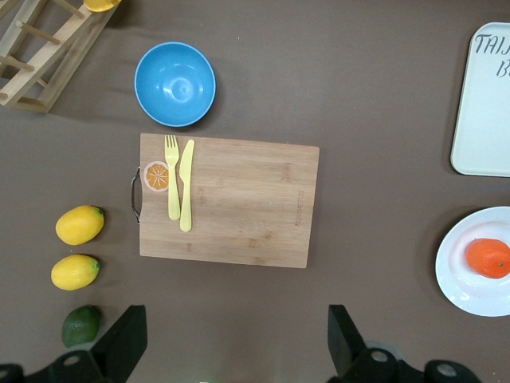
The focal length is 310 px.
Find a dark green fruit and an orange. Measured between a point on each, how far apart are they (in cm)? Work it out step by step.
Dark green fruit: at (80, 327), depth: about 58.2 cm
Orange: at (488, 255), depth: about 57.6 cm
Difference in the image plane: about 78.2 cm
Depth difference = 58.2 - 57.6 = 0.6 cm
Distance = sqrt(difference in the image plane^2 + depth difference^2) = sqrt(78.2^2 + 0.6^2) = 78.2 cm
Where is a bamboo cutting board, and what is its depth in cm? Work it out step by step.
Location: (253, 187)
Opposite edges: (142, 194), (312, 207)
Size in pixels = sqrt((312 - 142)^2 + (207 - 194)^2) = 170 px
True size: about 32.2 cm
Distance from the camera = focal length * true size / size in pixels = 310 * 32.2 / 170 = 58.7 cm
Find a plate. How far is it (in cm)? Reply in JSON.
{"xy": [480, 295], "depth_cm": 62.1}
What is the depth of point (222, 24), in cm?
54.2
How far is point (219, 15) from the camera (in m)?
0.539
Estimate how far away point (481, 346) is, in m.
0.654
